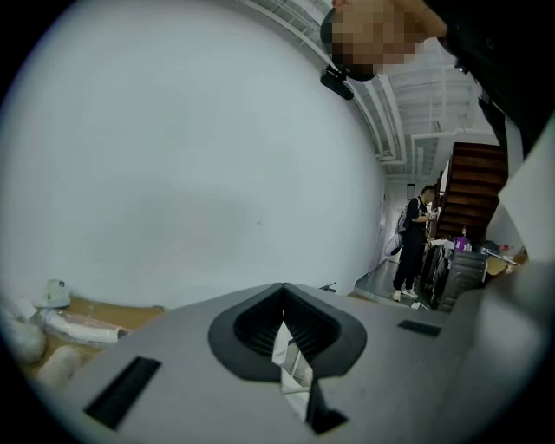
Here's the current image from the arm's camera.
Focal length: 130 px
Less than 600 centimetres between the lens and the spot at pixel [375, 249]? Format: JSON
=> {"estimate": true}
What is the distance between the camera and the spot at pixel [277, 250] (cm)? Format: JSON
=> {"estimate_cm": 69.8}
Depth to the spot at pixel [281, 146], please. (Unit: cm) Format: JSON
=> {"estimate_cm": 64.2}
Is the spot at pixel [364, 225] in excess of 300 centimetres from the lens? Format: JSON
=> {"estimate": false}
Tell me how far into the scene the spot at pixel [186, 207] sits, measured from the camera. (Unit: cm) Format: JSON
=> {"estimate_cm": 41.1}
